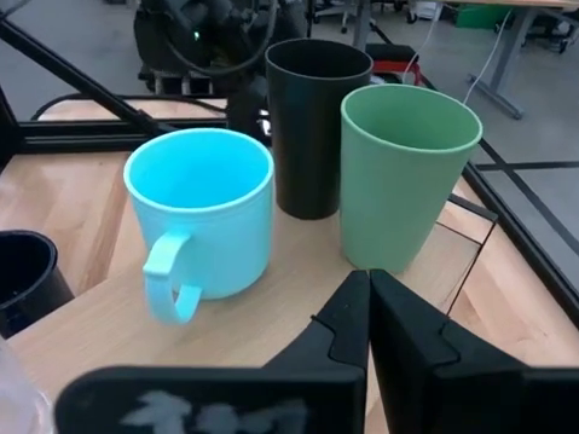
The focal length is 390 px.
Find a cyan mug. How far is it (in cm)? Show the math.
Pixel: (198, 172)
Opposite edges: (191, 130), (221, 296)
Apparent size = √((221 - 191)² + (296 - 130)²) = 169 px
Real size ≈ 11.2 cm
Distance = focal length × real size / apparent size = 390 × 11.2 / 169 = 25.8 cm
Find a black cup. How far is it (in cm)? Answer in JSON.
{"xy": [304, 121], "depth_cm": 27.2}
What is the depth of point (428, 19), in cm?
446.1
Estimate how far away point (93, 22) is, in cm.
331.6
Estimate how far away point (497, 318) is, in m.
0.46
